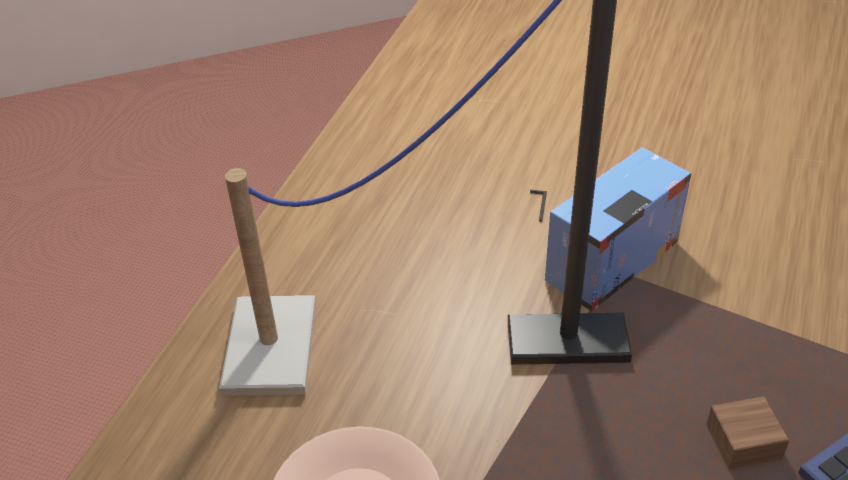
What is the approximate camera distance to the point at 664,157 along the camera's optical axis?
115.9 cm

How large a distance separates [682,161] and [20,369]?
1514 mm

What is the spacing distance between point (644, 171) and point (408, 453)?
375 millimetres

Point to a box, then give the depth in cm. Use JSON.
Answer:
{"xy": [622, 225], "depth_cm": 93.1}

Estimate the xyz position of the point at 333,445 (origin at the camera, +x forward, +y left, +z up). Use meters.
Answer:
(0.852, 0.079, -0.179)

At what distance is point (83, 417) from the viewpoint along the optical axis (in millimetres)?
1965

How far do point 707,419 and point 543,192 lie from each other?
1.127 feet

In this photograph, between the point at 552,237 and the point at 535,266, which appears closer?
the point at 552,237

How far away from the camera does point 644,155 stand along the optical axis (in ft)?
3.305

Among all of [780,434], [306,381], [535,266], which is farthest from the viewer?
[535,266]

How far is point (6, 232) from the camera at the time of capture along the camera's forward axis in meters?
2.383

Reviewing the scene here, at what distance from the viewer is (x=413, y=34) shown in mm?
1377

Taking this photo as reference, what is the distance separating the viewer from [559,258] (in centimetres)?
97.4

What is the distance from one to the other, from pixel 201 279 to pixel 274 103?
2.299 ft

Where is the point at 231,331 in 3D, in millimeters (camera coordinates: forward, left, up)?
(953, 187, -89)

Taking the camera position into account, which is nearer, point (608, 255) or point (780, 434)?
point (780, 434)

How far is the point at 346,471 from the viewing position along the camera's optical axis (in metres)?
0.846

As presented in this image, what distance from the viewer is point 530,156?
1.167m
